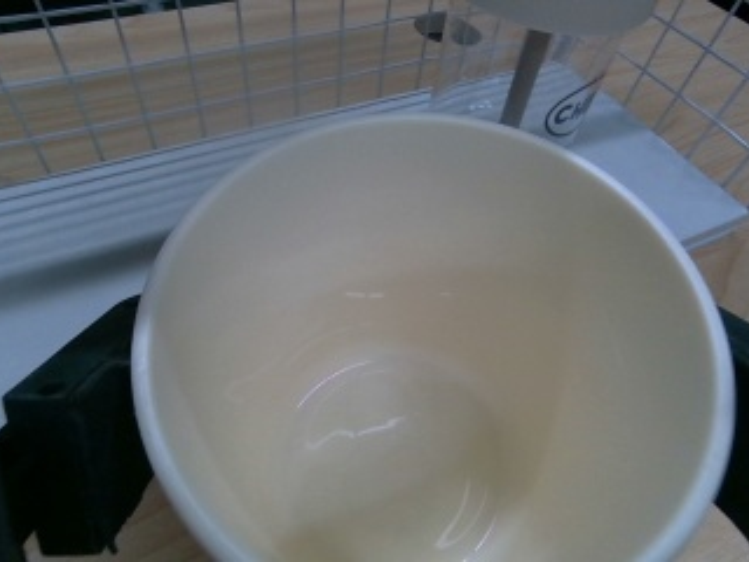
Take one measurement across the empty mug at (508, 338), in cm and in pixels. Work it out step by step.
Actual size ≈ 8.2 cm
Edge pixels: (134, 338), (726, 338)
Size in the image = 726 - 134 = 592 px
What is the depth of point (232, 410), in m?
0.10
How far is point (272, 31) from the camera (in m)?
0.36
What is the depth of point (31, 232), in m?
0.22
